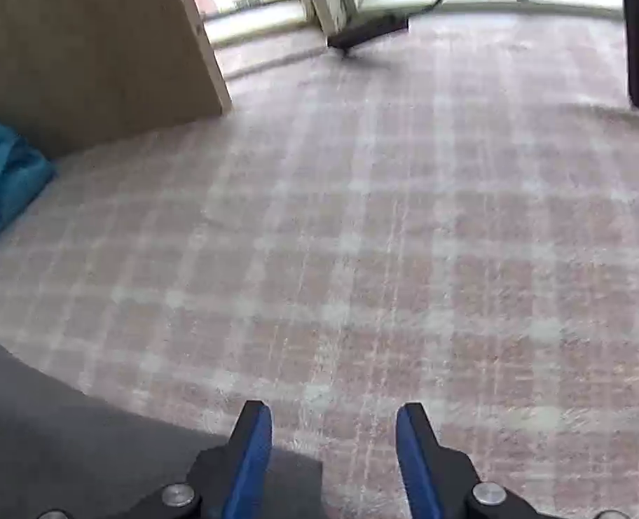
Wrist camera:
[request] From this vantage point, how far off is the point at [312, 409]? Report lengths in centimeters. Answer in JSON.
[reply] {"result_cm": 17.6}
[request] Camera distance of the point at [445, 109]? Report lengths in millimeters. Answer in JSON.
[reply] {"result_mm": 265}
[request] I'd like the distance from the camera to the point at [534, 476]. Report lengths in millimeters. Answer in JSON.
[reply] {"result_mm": 133}
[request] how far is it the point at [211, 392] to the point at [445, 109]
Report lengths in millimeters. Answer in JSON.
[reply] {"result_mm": 221}
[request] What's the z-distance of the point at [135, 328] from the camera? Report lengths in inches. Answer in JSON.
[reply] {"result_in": 9.1}
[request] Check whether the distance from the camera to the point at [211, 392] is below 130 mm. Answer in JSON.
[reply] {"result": false}
